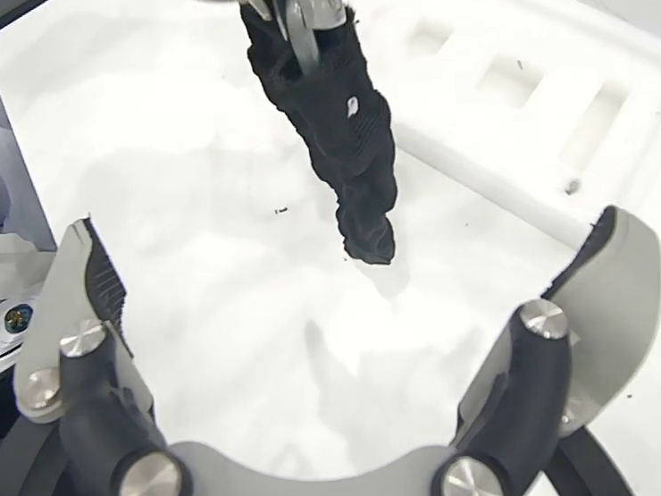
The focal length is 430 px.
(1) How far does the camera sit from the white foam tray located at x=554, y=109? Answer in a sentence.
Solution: Seen from the camera, the white foam tray located at x=554, y=109 lies at a depth of 379 mm.
